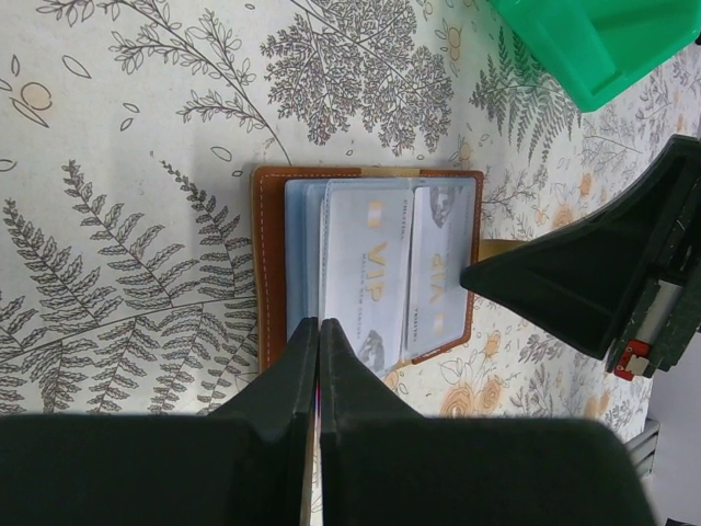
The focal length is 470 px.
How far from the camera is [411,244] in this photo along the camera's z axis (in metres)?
0.229

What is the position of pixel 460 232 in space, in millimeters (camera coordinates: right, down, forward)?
(60, -16, 262)

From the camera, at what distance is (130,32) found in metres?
0.140

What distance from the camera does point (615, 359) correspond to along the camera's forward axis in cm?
21.3

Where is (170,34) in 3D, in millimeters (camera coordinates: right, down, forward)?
(-58, -73, 148)

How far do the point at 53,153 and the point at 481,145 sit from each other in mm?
225

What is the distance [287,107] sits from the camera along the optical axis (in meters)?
0.184

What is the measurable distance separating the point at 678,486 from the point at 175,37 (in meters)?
0.861

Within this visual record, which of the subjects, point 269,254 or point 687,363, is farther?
point 687,363

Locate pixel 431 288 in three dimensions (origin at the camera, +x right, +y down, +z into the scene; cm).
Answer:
(4.2, 1.4, 24.9)

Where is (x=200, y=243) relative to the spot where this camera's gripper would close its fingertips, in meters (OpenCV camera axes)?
(-0.044, -0.027, 0.016)

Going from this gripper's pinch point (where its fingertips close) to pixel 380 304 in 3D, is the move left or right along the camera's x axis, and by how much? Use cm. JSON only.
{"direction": "right", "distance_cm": 2.3}

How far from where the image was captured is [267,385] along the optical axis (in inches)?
3.54

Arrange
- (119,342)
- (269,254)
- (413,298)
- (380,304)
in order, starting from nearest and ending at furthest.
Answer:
(119,342)
(269,254)
(380,304)
(413,298)

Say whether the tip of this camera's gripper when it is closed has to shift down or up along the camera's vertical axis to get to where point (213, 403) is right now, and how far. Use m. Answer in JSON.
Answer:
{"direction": "down", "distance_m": 0.034}

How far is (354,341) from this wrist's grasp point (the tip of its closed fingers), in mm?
61

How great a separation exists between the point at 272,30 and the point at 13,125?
95 mm

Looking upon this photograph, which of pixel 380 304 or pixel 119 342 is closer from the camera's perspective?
pixel 119 342

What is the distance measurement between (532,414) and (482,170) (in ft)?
0.711

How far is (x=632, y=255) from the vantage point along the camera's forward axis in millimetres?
212

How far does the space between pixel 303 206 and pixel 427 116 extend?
0.344 feet

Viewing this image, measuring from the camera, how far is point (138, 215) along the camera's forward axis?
0.488 ft

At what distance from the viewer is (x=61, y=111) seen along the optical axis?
0.130 metres

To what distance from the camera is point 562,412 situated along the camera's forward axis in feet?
1.421

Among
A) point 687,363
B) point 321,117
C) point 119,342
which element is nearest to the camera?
point 119,342

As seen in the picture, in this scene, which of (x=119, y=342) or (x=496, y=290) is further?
(x=496, y=290)

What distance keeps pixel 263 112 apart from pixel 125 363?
0.102m
